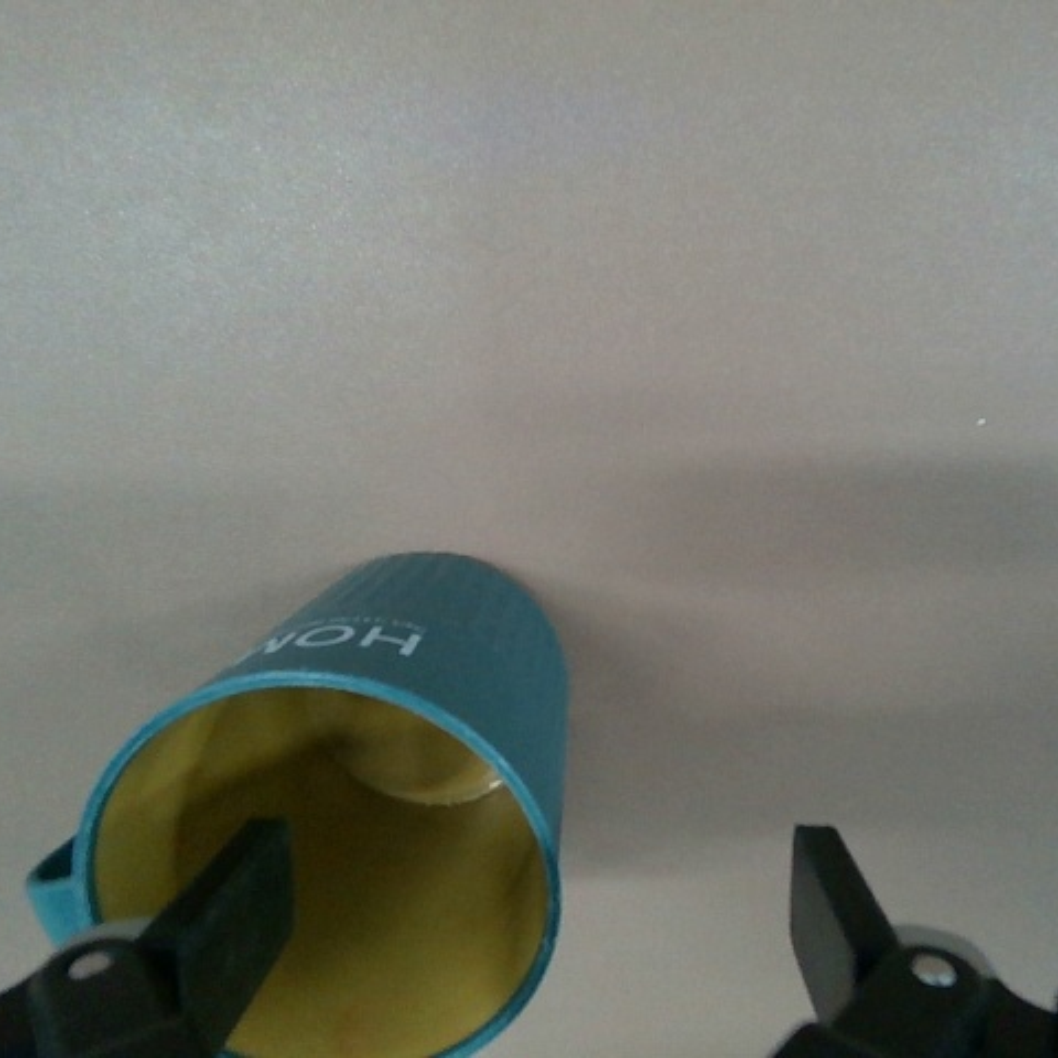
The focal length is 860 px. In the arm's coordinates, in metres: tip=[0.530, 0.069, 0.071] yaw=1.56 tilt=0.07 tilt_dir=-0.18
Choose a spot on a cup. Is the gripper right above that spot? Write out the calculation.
Cup: at (430, 838)
Going straight down, the gripper lands at: (548, 842)
Offset right in the image ≈ -0.037 m
Offset up in the image ≈ -0.033 m
Image right, in the arm's axes = (cos(yaw), sin(yaw)) = (cos(1.56), sin(1.56)) = (0.011, 1.000)
Image up, in the arm's axes = (-sin(yaw), cos(yaw)) = (-1.000, 0.011)
Move = offset right * image right + offset up * image up = -0.037 * (0.011, 1.000) + (-0.033) * (-1.000, 0.011) = (0.033, -0.037) m
Goal = tip + move = (0.530, 0.069) + (0.033, -0.037) = (0.563, 0.032) m
Distance to move = sqrt(0.033^2 + (-0.037)^2) = 0.050 m
Lined up (within 0.02 m)? 0.050 >= 0.02, so no
